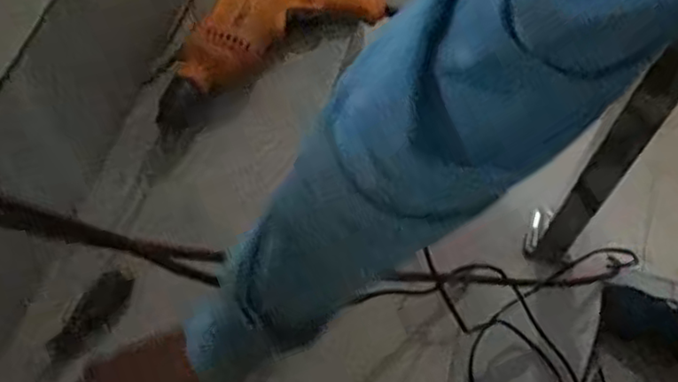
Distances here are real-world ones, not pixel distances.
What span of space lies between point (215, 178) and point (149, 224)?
9.8 cm

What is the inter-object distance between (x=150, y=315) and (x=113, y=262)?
0.238 ft

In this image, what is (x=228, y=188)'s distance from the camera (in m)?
0.83

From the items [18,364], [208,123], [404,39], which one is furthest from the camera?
[208,123]

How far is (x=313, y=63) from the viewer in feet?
2.75

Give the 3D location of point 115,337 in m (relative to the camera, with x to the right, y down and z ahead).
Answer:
(-0.238, 0.156, 0.698)

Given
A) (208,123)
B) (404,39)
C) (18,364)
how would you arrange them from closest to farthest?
(404,39) < (18,364) < (208,123)

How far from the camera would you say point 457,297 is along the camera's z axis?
0.92m

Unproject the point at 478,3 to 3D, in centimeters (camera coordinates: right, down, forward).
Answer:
(6.6, -8.8, 31.4)

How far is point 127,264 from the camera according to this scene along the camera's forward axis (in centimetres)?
69.6

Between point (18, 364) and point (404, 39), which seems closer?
point (404, 39)

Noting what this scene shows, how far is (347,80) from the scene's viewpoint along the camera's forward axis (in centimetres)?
38.2

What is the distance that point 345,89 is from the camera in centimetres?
38.1

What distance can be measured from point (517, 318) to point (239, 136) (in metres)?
0.56

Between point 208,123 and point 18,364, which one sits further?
point 208,123

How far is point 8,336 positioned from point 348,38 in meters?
0.52

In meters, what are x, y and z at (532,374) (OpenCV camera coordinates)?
(0.307, 0.292, 1.048)

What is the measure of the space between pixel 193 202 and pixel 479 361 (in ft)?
1.75

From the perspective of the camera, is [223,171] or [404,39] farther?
[223,171]

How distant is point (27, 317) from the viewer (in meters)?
0.66

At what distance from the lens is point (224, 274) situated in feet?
2.17

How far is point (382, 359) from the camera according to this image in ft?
2.84

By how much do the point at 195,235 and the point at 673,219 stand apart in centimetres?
129.2
